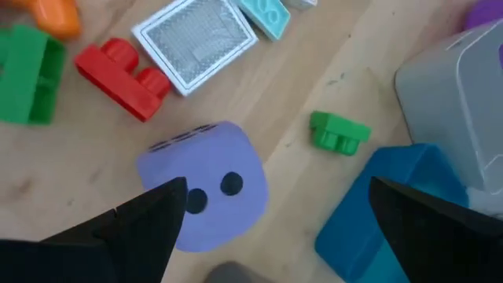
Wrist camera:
Is the red brick located at 125,74 the wrong answer to 'which is more to the left in this image, the red brick located at 125,74 or the die located at 203,186?'
no

Would the claim 'the die located at 203,186 sits to the left of the small green brick located at 339,131 from the camera's view' be a mistake?
no

If I want to set a napkin beside the red brick located at 125,74 on the side away from the small green brick located at 339,131, which side of the red brick located at 125,74 is that in the image, right or left?
left

Which would a tape measure from the camera show a bigger reading for, the red brick located at 125,74 or the small green brick located at 339,131?
the small green brick

